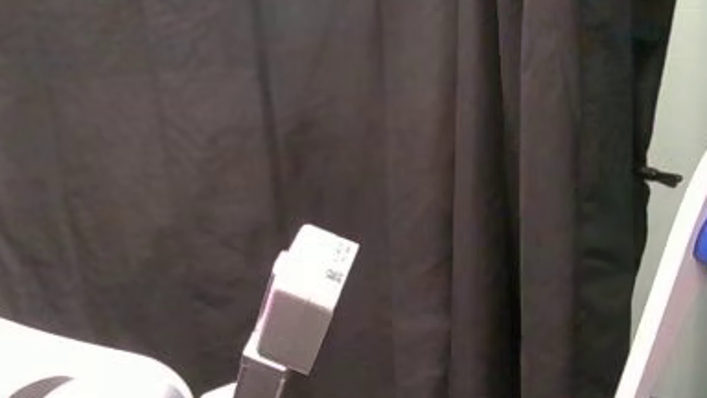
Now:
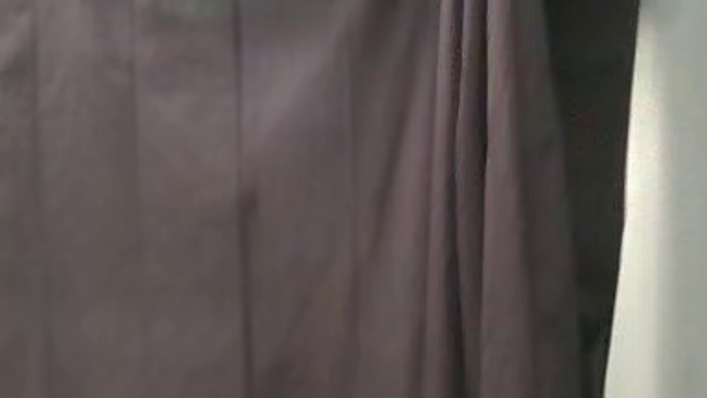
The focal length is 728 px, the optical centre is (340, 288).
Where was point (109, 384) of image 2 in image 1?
[124, 143]
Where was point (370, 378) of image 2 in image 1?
[399, 119]
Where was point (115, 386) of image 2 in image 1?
[130, 144]
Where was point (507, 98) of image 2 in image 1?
out of view
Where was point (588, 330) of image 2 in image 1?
[640, 51]
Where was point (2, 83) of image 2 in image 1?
out of view
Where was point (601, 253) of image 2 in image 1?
out of view
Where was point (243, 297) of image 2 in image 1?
[256, 38]
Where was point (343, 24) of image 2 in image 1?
out of view
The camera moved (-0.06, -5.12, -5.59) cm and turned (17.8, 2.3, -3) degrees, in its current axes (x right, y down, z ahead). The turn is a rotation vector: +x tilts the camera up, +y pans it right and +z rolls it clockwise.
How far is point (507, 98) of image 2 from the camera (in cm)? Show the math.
Match in image 1: out of view, so can't triangulate
Depth ≈ 95.8 cm
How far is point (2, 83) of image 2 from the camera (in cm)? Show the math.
Match in image 1: out of view, so can't triangulate
Depth ≈ 127.3 cm
